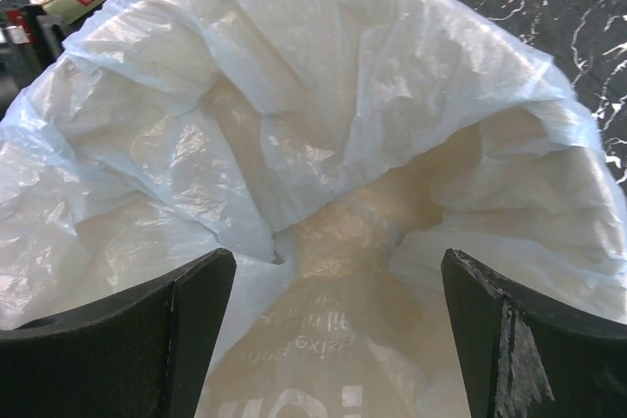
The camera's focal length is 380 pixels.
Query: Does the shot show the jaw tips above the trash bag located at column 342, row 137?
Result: No.
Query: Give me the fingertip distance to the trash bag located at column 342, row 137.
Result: 53mm.
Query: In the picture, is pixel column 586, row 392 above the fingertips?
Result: No.
